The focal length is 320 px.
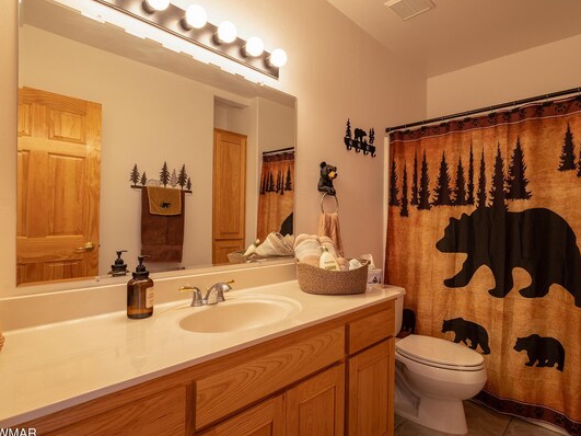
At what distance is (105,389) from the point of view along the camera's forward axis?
0.64 meters

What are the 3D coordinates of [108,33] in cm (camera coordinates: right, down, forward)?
(-64, -65, 117)

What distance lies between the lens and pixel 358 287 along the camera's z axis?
1.49 metres

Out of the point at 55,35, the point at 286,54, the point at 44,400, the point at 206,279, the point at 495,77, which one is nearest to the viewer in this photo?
the point at 44,400

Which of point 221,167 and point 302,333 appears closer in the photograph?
point 302,333

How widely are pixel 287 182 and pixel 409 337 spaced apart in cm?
124

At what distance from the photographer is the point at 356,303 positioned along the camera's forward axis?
1.31 meters

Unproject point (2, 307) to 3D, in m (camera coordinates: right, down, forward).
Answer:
(-0.82, 0.25, 0.94)

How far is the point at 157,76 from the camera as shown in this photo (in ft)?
4.25

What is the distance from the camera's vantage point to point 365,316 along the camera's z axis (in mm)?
1365

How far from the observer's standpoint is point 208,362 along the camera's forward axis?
32.4 inches

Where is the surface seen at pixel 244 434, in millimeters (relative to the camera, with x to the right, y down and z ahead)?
(-126, 599, 896)

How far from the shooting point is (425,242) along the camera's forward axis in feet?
7.23

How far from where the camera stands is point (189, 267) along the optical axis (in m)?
1.36

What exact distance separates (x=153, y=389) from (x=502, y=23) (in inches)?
108

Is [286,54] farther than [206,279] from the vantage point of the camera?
Yes

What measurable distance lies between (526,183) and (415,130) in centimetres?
77

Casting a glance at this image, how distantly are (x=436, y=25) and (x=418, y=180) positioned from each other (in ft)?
3.34

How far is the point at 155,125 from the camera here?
4.20ft

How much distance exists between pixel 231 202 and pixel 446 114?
7.29ft

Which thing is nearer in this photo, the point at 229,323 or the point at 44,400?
the point at 44,400

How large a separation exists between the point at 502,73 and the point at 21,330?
325cm

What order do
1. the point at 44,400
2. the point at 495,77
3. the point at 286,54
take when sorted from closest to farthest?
the point at 44,400
the point at 286,54
the point at 495,77
